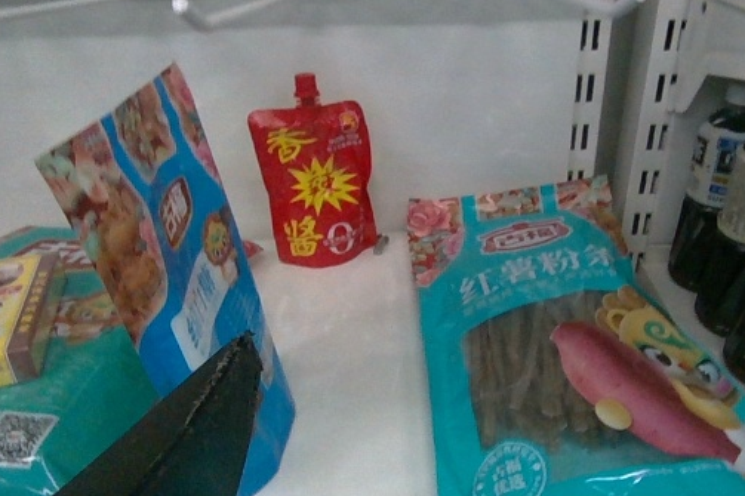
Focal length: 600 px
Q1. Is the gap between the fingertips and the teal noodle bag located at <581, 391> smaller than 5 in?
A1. no

